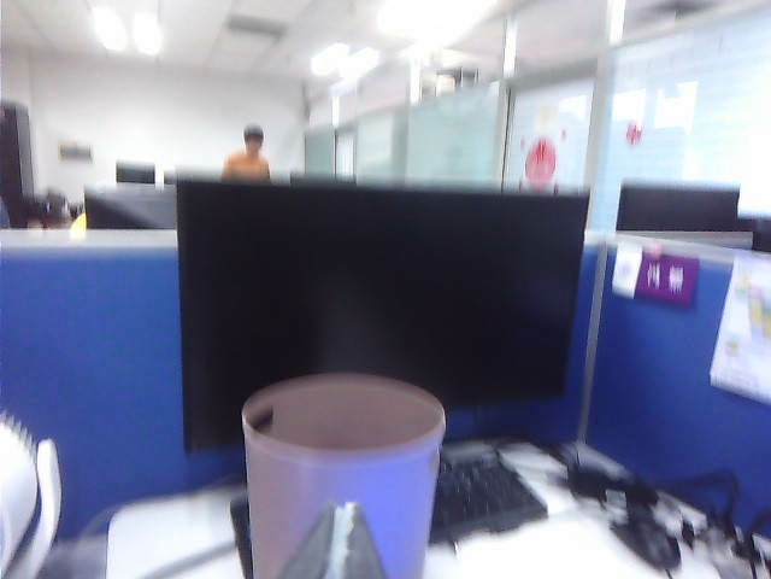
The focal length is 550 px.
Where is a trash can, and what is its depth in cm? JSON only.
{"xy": [345, 471], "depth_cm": 45.9}
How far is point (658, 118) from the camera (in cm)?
196.3
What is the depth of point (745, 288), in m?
0.872
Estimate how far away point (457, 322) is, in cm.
83.0
